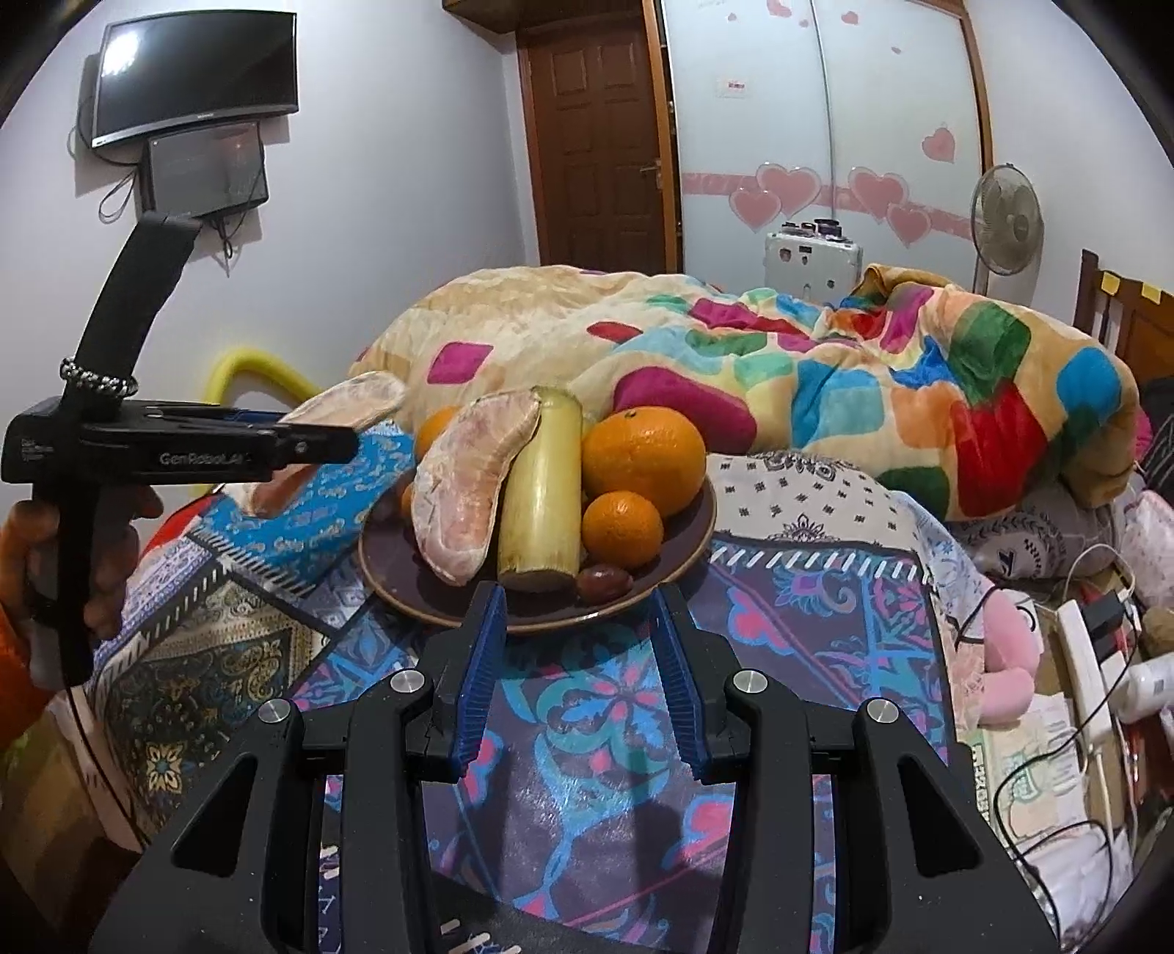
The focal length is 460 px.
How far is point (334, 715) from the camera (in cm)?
6.7
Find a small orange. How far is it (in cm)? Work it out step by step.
Location: (621, 525)
Edge pixels: (582, 518), (662, 540)
Span in pixels = sqrt((662 - 582)^2 + (540 - 518)^2) = 83 px
Actual span: about 3.6 cm
Depth = focal length * actual span / span in pixels = 460 * 3.6 / 83 = 20.0 cm
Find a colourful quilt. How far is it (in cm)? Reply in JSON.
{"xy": [748, 359], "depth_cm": 54.4}
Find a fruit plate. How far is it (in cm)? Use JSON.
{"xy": [393, 564], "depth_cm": 21.8}
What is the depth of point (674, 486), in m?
0.212
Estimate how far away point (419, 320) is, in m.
0.731
